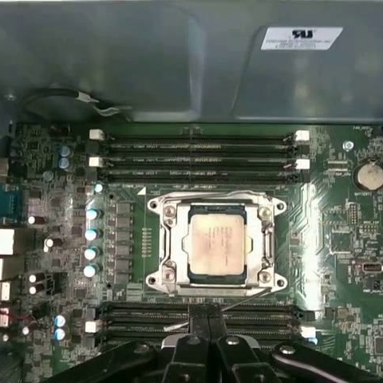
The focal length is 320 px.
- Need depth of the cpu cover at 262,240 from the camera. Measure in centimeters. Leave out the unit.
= 22.7
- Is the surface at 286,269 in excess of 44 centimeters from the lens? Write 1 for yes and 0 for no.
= 0
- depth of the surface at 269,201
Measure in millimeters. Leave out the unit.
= 233
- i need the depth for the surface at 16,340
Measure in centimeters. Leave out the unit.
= 22.8
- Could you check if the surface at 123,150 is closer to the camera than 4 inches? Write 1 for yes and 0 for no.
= 0
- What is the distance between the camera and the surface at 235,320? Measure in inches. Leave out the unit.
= 8.9
